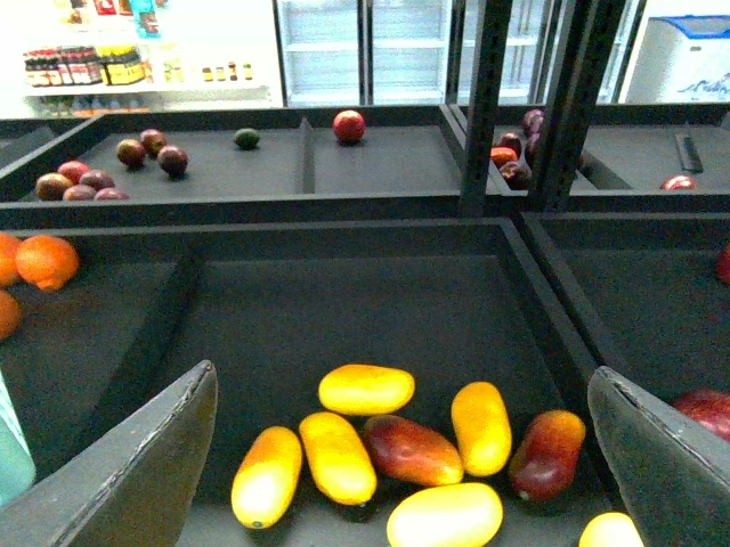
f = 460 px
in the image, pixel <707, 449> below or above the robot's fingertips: below
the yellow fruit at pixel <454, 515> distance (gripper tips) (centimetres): 41
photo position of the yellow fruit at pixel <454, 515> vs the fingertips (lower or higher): lower
